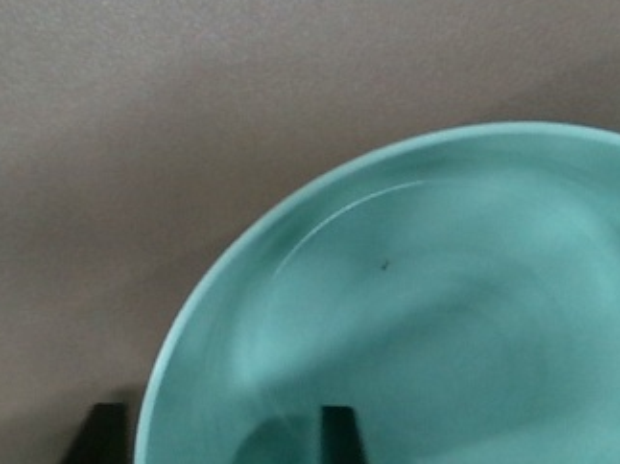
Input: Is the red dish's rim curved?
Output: The rim is curved, but the dish is teal green rather than red.
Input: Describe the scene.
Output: A round teal-green dish, partly cut off by the frame, sits on a plain brownish-grey surface. Soft shadows fall across it, and there is a tiny dark speck inside. Dark gripper tips show at the bottom edge.
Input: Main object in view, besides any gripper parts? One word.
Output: Bowl
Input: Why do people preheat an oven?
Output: Preheating gets the oven to the right temperature first so food cooks evenly and on time.
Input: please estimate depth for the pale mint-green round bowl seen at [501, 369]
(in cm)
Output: 17.1 centimetres
